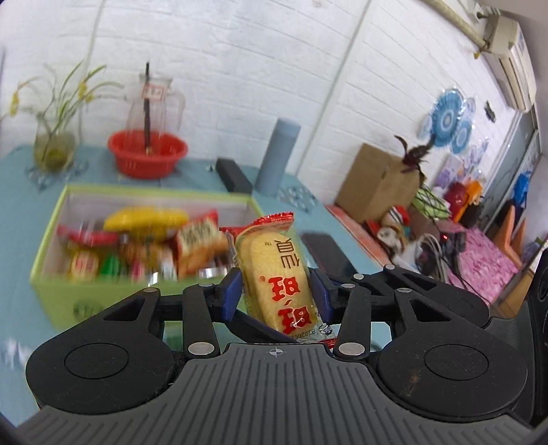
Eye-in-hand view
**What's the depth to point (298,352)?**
Somewhere near 6.0 cm.

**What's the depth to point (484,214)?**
Somewhere near 198.3 cm.

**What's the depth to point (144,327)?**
Somewhere near 6.5 cm.

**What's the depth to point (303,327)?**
Somewhere near 13.6 cm.

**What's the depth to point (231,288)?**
Somewhere near 11.5 cm.

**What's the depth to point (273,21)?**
Somewhere near 51.1 cm.

